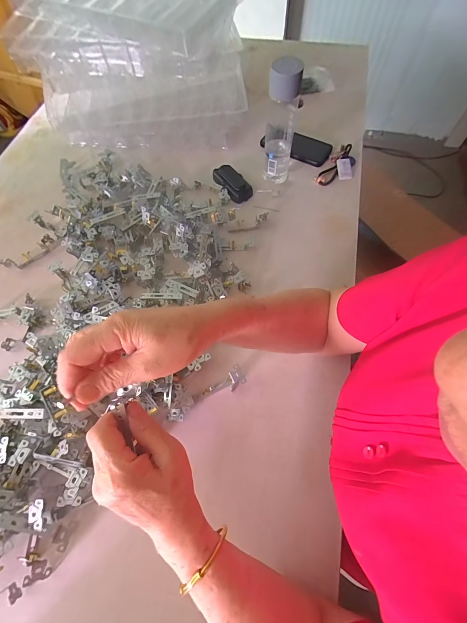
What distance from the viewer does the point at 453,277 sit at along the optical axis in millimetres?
231

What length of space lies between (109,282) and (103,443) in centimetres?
35.6

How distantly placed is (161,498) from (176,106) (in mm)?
914

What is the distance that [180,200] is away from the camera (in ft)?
2.020

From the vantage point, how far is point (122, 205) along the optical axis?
597 mm

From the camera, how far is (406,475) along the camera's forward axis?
0.214 m

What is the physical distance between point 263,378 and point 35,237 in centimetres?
57.3

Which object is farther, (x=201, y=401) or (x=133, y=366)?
(x=201, y=401)

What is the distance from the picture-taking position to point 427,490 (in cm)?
19.8

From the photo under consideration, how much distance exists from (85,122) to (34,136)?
0.807 ft

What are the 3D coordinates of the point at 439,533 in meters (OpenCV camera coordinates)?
(0.153, 0.165, 0.183)

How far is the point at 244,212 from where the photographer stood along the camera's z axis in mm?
591

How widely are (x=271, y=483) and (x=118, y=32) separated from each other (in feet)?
2.728

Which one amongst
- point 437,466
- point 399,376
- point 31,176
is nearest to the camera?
point 437,466

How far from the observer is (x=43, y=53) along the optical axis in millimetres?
596

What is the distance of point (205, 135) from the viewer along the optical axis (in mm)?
684

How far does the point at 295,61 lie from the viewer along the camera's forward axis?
491 millimetres

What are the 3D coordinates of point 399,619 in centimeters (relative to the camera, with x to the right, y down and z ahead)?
(12.8, 23.8, 18.6)

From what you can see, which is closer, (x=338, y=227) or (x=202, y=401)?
(x=202, y=401)

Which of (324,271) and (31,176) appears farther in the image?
(31,176)

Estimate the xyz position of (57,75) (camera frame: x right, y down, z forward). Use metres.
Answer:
(-0.382, -0.506, 0.628)

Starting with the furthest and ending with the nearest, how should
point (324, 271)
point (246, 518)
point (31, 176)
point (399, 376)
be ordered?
point (31, 176), point (324, 271), point (246, 518), point (399, 376)

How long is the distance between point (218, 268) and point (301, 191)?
0.944ft
